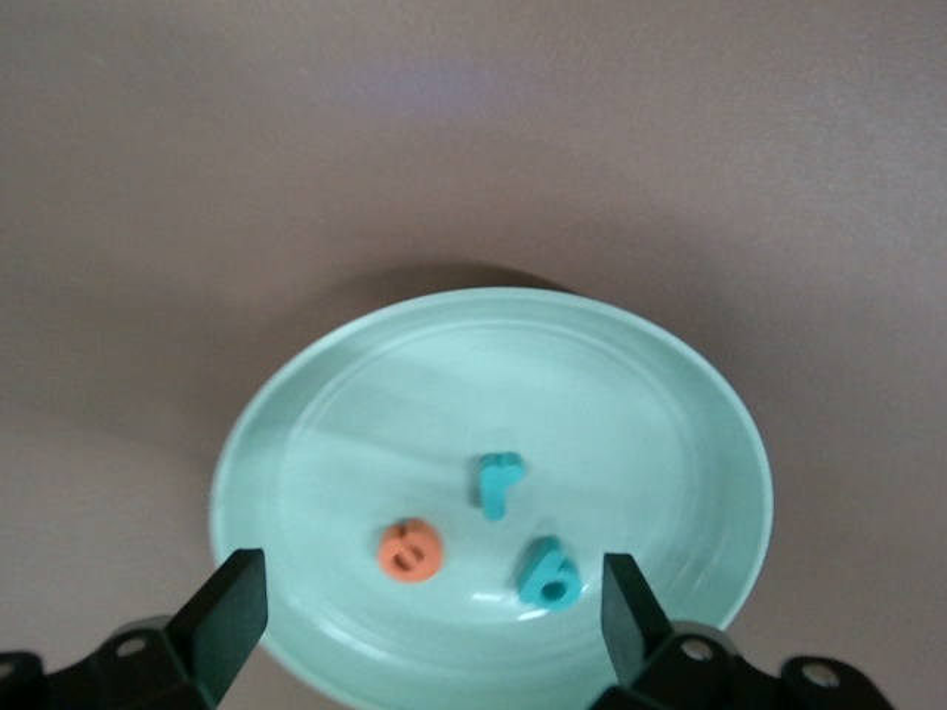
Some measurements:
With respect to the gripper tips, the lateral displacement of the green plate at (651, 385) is 0.07 m to the right.
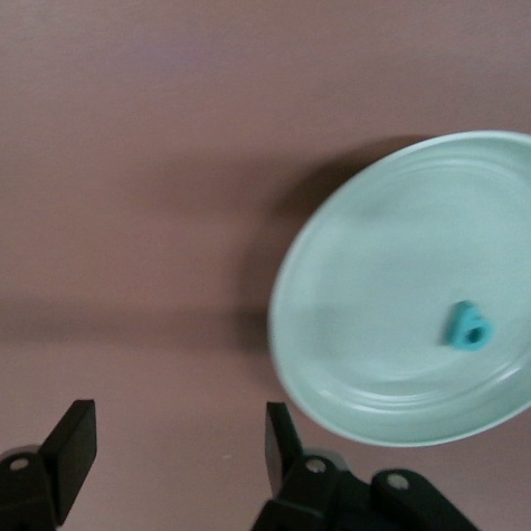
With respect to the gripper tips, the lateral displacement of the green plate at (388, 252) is 0.12 m to the right.
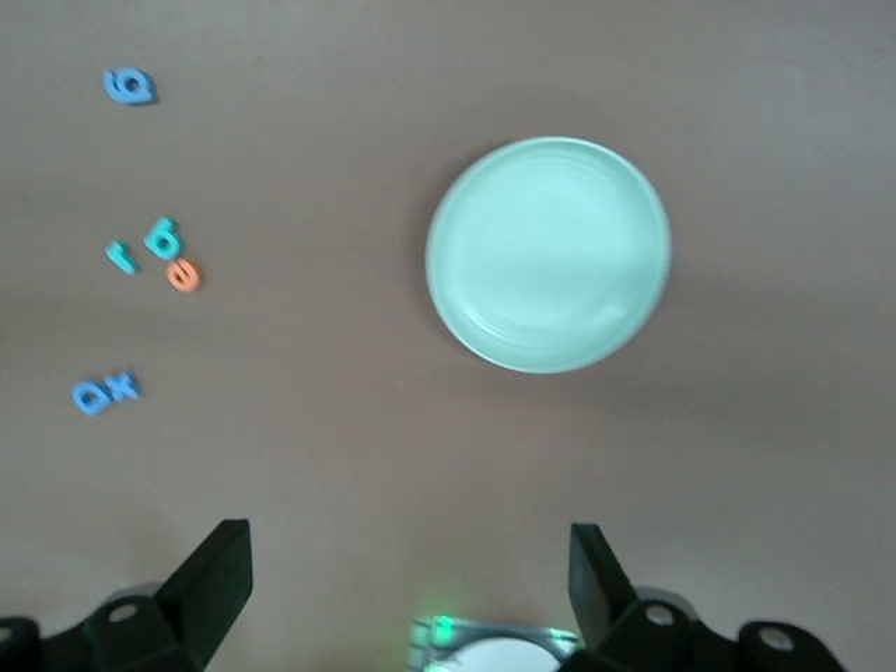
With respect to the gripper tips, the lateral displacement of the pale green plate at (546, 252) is 0.10 m to the right.
